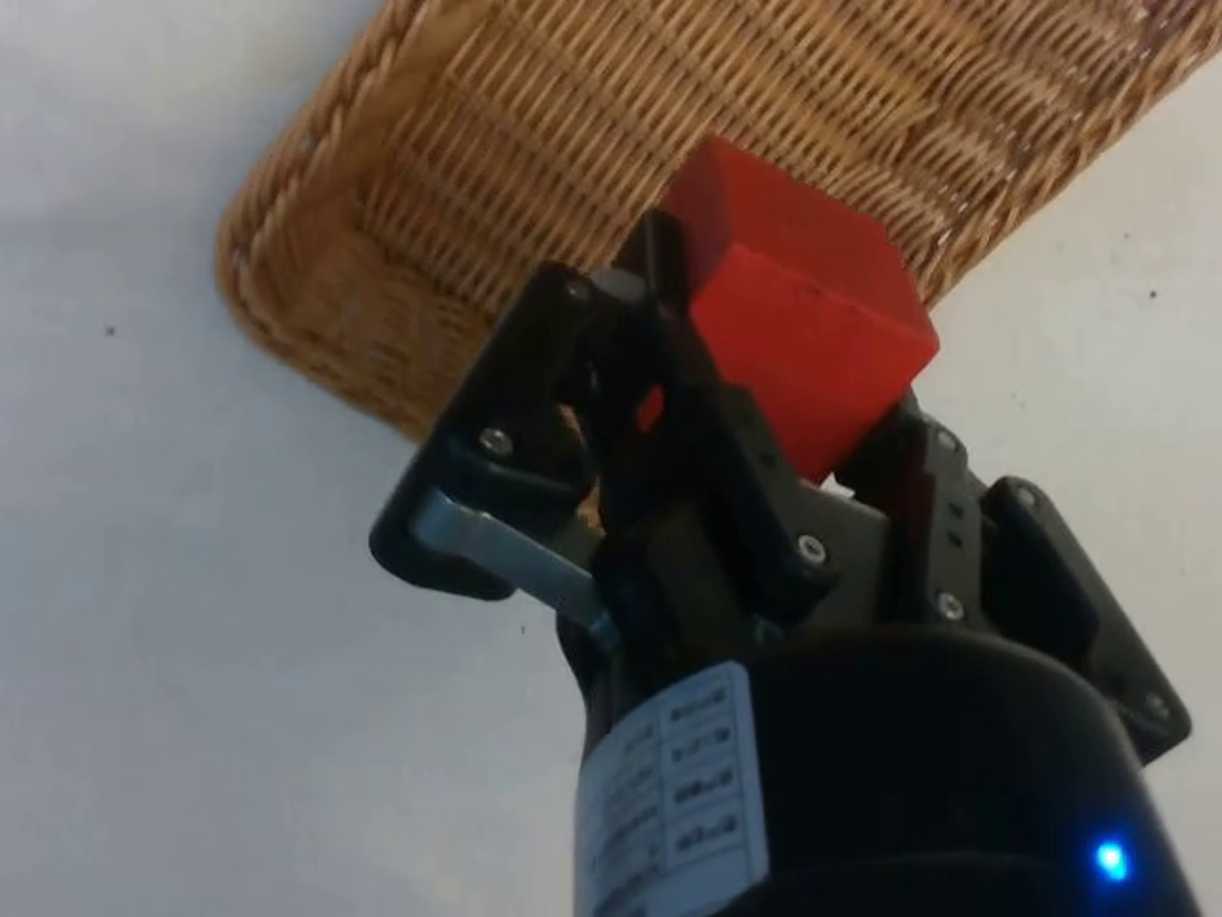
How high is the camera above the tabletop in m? 0.393 meters.
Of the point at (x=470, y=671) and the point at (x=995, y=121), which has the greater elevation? The point at (x=995, y=121).
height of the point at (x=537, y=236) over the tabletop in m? 0.017 meters.
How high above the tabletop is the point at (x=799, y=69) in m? 0.015 meters.
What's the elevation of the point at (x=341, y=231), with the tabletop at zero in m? 0.024 meters.
